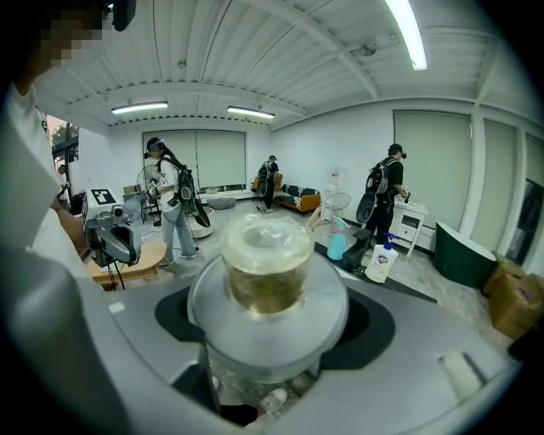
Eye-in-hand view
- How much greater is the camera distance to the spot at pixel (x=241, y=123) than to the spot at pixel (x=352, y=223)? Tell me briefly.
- About 125 centimetres.
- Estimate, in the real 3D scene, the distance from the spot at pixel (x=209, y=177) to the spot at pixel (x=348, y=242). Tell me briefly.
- Roughly 456 centimetres.
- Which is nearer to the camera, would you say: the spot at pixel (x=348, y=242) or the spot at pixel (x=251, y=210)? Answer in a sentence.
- That's the spot at pixel (x=348, y=242).
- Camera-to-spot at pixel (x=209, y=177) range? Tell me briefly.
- Estimated at 421 centimetres.
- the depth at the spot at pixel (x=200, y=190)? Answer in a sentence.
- Its depth is about 417 centimetres.
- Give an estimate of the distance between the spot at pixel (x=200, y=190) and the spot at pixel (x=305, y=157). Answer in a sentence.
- I get 372 centimetres.
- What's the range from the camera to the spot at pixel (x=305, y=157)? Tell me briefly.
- Roughly 364 centimetres from the viewpoint.
